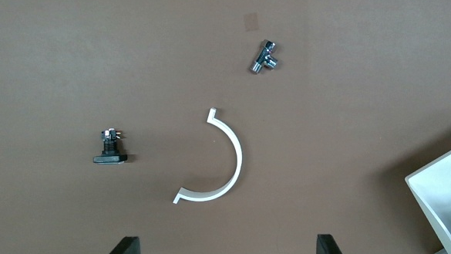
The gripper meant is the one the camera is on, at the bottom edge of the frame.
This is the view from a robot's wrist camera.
The gripper is lined up with the small metal fitting at (266, 60) once it moves 40 mm to the right and 150 mm up.
The along-axis distance from the fingertips to the small metal fitting at (266, 60) works out to 372 mm.
For the fingers to line up with the white curved strip at (186, 194), the hand should shift 109 mm to the left.
The along-axis distance from the fingertips to the white curved strip at (186, 194) works out to 389 mm.
